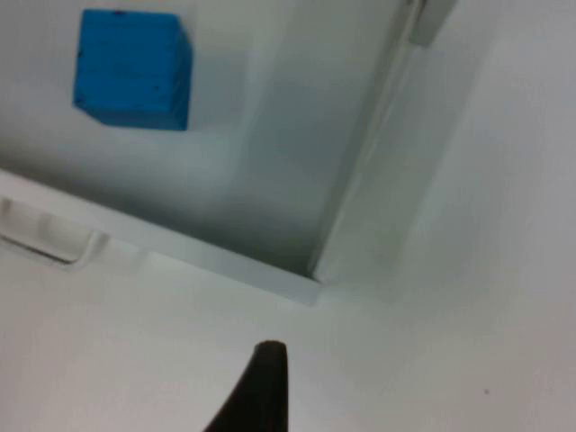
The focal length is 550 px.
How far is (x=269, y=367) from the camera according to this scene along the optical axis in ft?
0.33

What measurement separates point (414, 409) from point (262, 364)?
0.22m

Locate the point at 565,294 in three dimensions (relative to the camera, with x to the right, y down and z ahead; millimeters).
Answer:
(152, 34, 302)

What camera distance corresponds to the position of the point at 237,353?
0.30 metres

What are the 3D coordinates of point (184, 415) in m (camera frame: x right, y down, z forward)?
(-0.056, 0.101, 0.303)

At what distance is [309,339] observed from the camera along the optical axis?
30.4 cm

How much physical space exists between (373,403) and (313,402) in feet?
0.11

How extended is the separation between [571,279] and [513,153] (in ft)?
0.25

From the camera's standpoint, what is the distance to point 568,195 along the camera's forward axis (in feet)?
1.01

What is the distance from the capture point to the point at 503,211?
1.004ft

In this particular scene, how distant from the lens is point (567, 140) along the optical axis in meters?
0.31

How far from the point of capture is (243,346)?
304 millimetres

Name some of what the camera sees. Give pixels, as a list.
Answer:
- block (133, 68)

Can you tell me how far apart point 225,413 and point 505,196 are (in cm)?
26.3

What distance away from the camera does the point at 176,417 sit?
30.3cm
